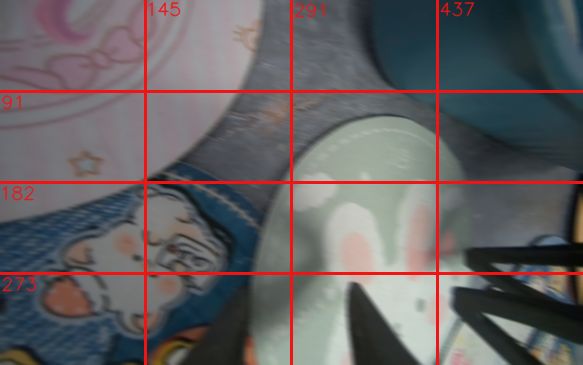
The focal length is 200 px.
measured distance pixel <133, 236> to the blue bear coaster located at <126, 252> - 0.6 cm
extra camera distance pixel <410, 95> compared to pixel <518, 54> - 5.5 cm
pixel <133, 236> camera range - 8.1 cm
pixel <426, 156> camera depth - 13.8 cm
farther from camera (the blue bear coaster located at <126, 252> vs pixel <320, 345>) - pixel <320, 345>
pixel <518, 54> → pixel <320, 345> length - 14.6 cm
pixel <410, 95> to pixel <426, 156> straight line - 4.2 cm
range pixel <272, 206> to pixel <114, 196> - 6.2 cm
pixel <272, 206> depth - 10.0 cm
